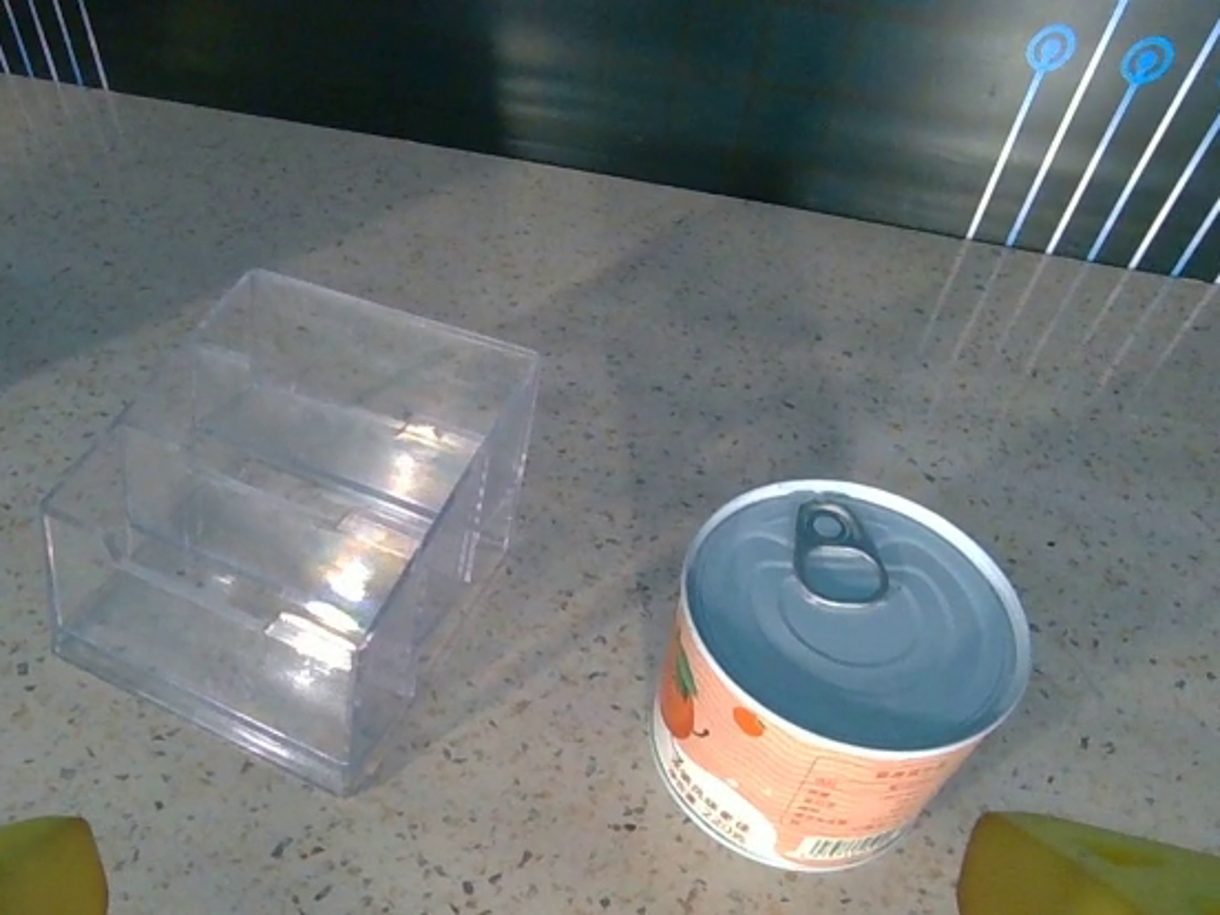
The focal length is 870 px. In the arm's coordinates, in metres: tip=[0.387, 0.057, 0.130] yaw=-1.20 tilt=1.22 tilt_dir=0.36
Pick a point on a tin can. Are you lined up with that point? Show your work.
Tin can: pixel (849, 642)
Where the gripper would land if it went straight down: below the image
Gap right in the image ≈ 0.071 m
Gap up in the image ≈ 0.073 m
Image right, in the arm's axes = (cos(yaw), sin(yaw)) = (cos(-1.20), sin(-1.20)) = (0.362, -0.932)
Image up, in the arm's axes = (-sin(yaw), cos(yaw)) = (0.932, 0.362)
Move = gap right · image right + gap up · image up = 0.071 · (0.362, -0.932) + 0.073 · (0.932, 0.362) = (0.094, -0.040) m
Goal = tip + move = (0.387, 0.057) + (0.094, -0.040) = (0.481, 0.017) m
Distance to move = √(0.094² + (-0.040)²) = 0.102 m
Lined up (within 0.02 m)? 0.102 ≥ 0.02, so no
